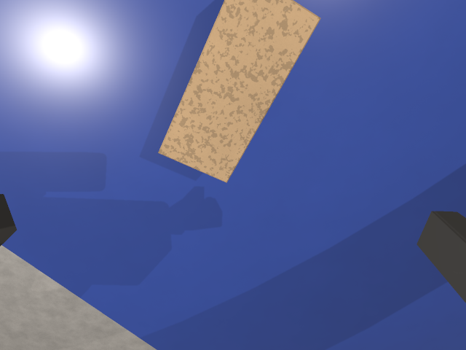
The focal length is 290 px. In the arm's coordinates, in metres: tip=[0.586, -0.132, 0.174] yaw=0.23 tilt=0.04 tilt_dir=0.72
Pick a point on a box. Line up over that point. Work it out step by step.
Box: pixel (237, 82)
Going straight down, the gripper lands at: (220, 109)
Offset right in the picture ≈ 0.009 m
Offset up in the picture ≈ 0.016 m
Picture right, in the arm's axes = (cos(yaw), sin(yaw)) = (cos(0.23), sin(0.23)) = (0.974, 0.228)
Picture up, in the arm's axes = (-sin(yaw), cos(yaw)) = (-0.228, 0.974)
Move = offset right · picture right + offset up · picture up = 0.009 · (0.974, 0.228) + 0.016 · (-0.228, 0.974) = (0.005, 0.018) m
New position = tip + move = (0.586, -0.132) + (0.005, 0.018) = (0.591, -0.114) m
Length of the move = √(0.005² + 0.018²) = 0.019 m
Lined up already (within 0.02 m)? 0.019 < 0.02, so yes
